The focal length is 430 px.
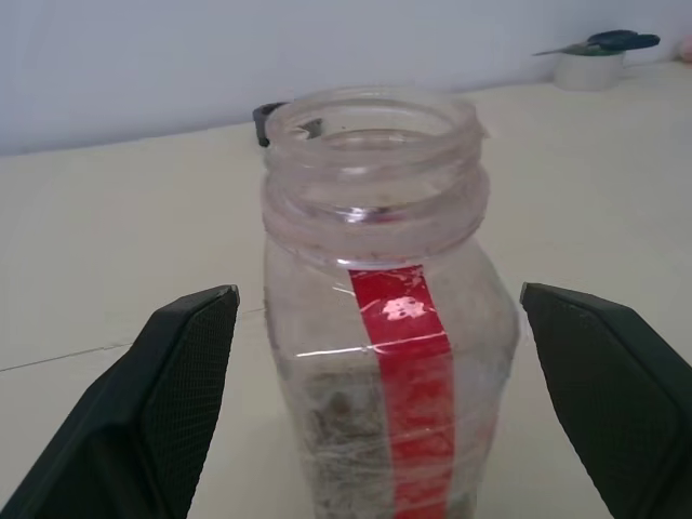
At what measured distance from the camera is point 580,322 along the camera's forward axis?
7.9cm

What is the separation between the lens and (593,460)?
7.3 centimetres

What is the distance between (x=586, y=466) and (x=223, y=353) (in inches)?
2.83

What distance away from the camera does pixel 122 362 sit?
65mm

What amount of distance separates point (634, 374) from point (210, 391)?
0.234ft

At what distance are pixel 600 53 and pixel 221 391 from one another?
2.303ft

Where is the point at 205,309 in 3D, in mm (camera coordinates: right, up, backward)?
(-26, -9, -81)

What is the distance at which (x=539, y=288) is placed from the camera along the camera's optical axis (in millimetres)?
96

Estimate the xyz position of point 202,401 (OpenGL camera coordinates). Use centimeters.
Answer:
(-2.6, -2.5, -7.7)

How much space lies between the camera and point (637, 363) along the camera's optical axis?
6.4cm

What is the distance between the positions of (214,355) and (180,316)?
0.013m

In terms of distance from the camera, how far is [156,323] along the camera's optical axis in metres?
0.074

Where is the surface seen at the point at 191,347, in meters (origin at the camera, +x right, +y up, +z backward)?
(-0.026, -0.014, -0.073)

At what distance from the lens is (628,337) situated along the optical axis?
6.9 centimetres

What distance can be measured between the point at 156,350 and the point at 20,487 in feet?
0.074

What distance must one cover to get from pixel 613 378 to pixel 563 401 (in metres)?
0.016

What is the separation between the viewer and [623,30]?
2.057 ft

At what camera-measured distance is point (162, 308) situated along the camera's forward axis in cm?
7.9
